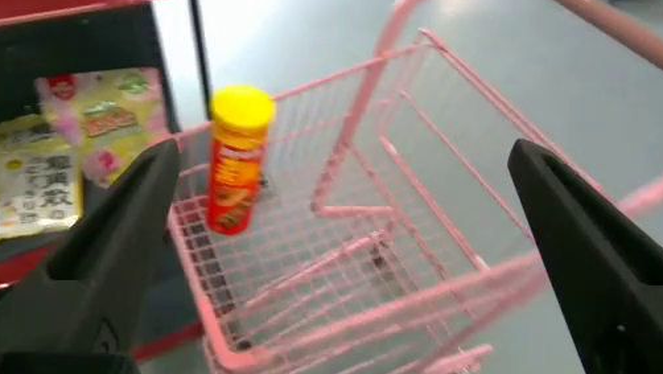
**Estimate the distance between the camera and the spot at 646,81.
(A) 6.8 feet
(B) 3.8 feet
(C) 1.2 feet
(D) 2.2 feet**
A

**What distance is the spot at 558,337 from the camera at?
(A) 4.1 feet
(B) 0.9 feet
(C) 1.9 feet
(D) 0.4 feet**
A

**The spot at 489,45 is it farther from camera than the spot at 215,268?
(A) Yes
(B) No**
A

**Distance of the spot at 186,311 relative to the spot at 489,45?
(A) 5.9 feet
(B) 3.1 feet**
A

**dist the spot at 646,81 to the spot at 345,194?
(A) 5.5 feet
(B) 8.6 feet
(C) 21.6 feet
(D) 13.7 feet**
A

